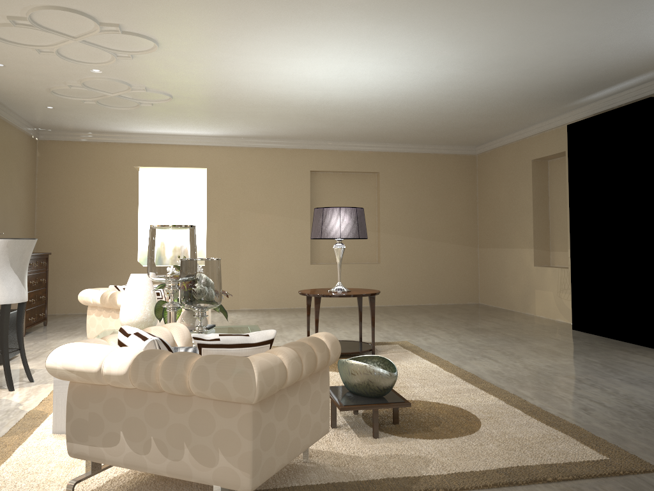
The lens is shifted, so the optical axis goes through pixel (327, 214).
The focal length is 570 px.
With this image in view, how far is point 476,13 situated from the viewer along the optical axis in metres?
3.62

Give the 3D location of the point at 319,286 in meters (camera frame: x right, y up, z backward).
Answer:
(-0.11, -1.01, -8.01)

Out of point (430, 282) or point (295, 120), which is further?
point (430, 282)

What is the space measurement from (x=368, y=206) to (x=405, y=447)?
19.8 ft

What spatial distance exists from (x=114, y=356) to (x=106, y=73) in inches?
146

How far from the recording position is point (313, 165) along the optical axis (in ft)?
26.5

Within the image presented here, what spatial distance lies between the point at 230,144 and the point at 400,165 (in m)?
2.49

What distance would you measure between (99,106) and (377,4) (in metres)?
3.76

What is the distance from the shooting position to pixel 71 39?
13.2 feet

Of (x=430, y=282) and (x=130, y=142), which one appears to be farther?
(x=430, y=282)

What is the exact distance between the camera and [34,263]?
5.87 m

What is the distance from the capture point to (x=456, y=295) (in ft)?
27.6

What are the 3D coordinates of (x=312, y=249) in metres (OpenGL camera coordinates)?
(-0.21, -0.49, -8.16)

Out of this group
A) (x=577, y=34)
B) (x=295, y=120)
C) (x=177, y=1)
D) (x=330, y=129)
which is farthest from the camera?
(x=330, y=129)

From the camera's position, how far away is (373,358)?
9.35 feet

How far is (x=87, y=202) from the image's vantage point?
7453mm

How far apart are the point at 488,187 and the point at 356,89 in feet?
11.8

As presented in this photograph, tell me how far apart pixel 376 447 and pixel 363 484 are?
39 centimetres

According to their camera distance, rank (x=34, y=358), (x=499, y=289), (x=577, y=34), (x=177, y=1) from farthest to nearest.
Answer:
(x=499, y=289) > (x=34, y=358) > (x=577, y=34) > (x=177, y=1)

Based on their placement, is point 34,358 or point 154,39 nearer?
point 154,39

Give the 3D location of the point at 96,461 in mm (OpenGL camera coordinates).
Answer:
(-777, -830, -1908)

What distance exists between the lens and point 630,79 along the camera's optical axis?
16.7 feet

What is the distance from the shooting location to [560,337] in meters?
5.36
